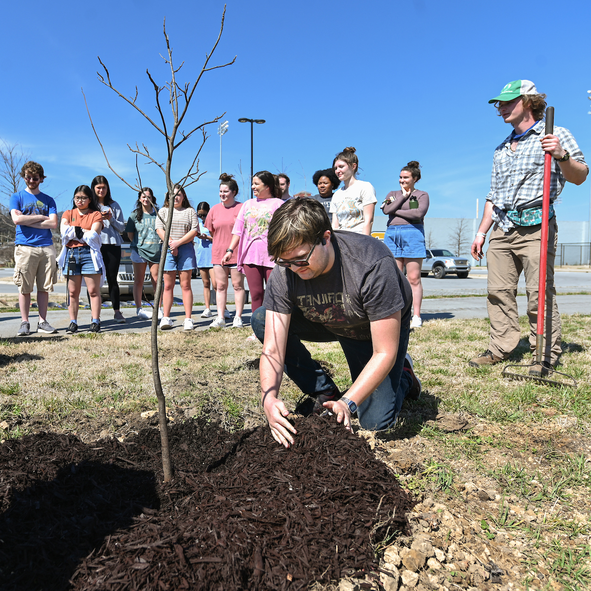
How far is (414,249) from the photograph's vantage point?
5.71m

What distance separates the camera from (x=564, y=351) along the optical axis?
182 inches

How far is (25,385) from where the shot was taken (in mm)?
3434

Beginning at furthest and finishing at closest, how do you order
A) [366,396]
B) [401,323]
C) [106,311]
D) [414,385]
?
[106,311], [414,385], [401,323], [366,396]

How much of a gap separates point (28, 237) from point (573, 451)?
580 cm

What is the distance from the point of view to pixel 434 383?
367cm

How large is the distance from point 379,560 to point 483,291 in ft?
44.9

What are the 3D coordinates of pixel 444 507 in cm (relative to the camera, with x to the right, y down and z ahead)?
(66, 94, 202)

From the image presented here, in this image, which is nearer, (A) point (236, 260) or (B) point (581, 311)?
(A) point (236, 260)

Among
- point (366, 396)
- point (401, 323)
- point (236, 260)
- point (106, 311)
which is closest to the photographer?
point (366, 396)

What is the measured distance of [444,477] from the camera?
223cm

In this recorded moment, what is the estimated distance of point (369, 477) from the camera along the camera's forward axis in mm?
1926

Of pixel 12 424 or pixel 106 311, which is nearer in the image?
pixel 12 424

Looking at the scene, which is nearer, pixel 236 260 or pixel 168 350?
pixel 168 350

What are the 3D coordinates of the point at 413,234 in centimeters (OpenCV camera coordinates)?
(149, -77, 573)

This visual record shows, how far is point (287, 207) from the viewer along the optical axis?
7.09ft

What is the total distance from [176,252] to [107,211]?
1015 millimetres

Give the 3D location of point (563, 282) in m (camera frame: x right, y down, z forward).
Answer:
(10.79, -0.51, 18.33)

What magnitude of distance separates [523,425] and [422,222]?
362 cm

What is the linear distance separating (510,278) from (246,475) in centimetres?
309

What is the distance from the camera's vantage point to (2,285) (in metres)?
15.9

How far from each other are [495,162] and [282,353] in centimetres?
291

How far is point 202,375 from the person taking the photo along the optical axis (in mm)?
3787
